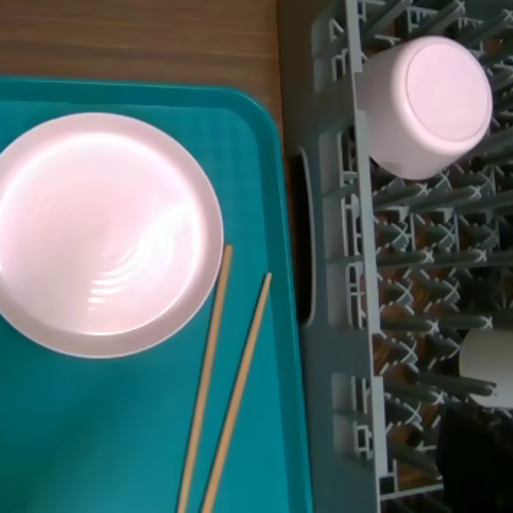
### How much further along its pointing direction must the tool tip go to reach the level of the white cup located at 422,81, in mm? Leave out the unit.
314

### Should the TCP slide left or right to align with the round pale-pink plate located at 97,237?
left

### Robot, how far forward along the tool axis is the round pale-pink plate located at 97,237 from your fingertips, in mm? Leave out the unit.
266

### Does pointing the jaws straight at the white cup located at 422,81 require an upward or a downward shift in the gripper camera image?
up

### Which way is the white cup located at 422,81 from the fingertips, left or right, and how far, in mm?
right 160

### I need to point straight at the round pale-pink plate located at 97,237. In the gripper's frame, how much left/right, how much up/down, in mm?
left 94 and down 78

